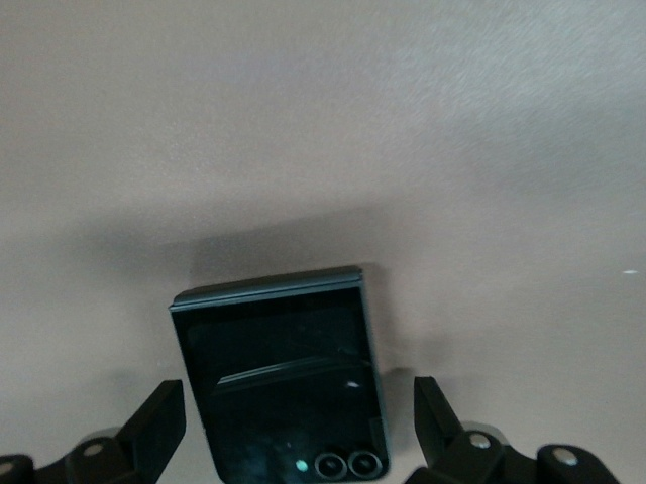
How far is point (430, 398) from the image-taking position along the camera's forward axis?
0.424 feet

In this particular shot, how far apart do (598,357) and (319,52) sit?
0.496 feet

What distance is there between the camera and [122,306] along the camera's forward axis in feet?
0.531

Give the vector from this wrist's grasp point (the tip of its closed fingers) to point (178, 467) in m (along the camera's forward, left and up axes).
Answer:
(0.009, 0.055, -0.040)

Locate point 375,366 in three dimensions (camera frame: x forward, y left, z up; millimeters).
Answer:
(135, -18, -43)

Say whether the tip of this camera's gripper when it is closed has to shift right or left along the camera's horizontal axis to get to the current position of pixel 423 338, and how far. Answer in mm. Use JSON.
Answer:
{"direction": "right", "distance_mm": 49}

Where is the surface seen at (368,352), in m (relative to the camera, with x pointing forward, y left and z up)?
(0.133, -0.015, -0.037)

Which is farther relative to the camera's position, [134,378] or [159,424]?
[134,378]

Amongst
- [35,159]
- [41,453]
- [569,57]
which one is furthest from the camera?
[41,453]

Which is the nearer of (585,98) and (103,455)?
(103,455)

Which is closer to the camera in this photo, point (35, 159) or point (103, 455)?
point (103, 455)

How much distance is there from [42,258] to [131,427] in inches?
3.55

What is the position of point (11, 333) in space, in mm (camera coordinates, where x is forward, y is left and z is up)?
(170, 138, -39)

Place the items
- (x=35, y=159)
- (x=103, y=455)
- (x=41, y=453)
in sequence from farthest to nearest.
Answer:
(x=41, y=453) → (x=35, y=159) → (x=103, y=455)

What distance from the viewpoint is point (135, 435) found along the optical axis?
11.4cm

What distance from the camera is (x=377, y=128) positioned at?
137 mm

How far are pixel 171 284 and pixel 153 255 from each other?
0.53 inches

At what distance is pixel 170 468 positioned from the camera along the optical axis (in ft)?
0.570

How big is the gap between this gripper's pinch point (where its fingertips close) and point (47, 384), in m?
0.114

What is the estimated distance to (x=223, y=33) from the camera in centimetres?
13.7

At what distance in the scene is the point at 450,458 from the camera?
96 mm

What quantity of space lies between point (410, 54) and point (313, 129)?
0.135 ft

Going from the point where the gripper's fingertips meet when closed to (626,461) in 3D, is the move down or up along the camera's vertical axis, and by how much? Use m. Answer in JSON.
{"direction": "down", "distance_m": 0.026}

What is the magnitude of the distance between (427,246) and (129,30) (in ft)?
0.438

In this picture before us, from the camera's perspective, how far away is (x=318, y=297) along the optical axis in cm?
13.1

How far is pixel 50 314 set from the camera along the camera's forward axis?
166mm

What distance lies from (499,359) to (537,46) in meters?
0.112
